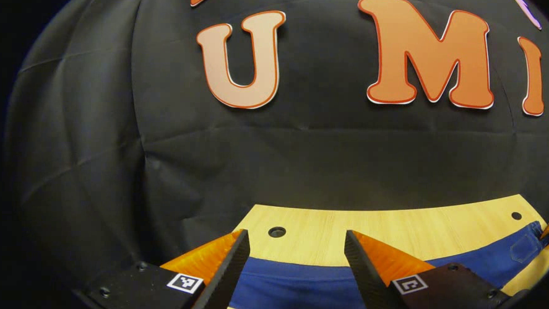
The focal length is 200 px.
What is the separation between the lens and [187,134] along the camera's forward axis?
0.597m

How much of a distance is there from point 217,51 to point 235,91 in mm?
143

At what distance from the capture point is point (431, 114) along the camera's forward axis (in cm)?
35.2

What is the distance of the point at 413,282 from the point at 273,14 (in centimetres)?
54.1

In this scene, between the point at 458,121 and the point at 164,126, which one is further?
the point at 164,126

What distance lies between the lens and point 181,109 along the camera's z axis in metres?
0.565

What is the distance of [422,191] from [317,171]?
0.342m

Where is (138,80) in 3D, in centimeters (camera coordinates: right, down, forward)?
(-49.9, -29.1, 54.3)

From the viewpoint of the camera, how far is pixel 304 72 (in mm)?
414

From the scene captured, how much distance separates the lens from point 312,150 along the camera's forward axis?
50.9 cm

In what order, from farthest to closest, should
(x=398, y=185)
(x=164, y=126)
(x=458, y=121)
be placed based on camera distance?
(x=164, y=126), (x=398, y=185), (x=458, y=121)

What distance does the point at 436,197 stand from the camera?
463mm

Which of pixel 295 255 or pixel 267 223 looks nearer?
pixel 295 255

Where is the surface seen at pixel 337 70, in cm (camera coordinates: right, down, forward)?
(13.6, -21.3, 38.9)

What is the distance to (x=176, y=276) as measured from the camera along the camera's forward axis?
74 mm

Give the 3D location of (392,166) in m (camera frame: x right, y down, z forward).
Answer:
(0.315, 0.037, 0.461)

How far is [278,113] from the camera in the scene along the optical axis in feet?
1.600

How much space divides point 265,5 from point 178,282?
0.560 meters

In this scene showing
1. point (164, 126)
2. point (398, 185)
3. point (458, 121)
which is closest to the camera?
point (458, 121)

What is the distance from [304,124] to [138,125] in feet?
1.983

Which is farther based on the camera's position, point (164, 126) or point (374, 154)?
point (164, 126)

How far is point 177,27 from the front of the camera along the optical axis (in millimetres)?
453

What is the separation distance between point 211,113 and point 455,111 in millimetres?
663
